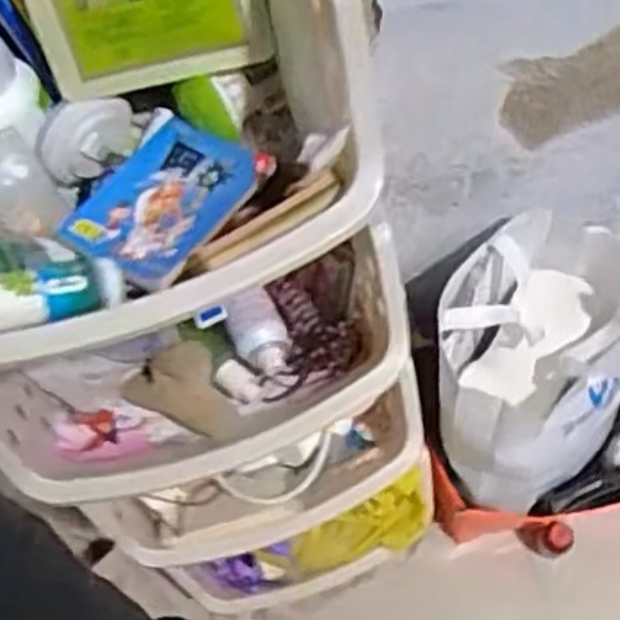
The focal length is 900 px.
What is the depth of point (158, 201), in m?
0.53
